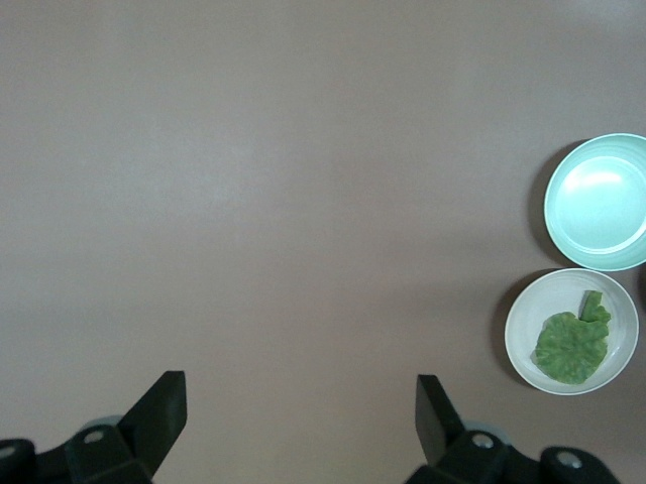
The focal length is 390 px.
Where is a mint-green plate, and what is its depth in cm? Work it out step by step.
Location: (596, 197)
Endpoints: (595, 138), (595, 268)
Size in the image = 268 - 138 = 130 px
Real size: about 18.9 cm
Depth = focal length * real size / size in the image = 390 * 18.9 / 130 = 56.7 cm
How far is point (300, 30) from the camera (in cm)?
56.3
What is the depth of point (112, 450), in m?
0.104
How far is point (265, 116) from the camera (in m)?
0.578
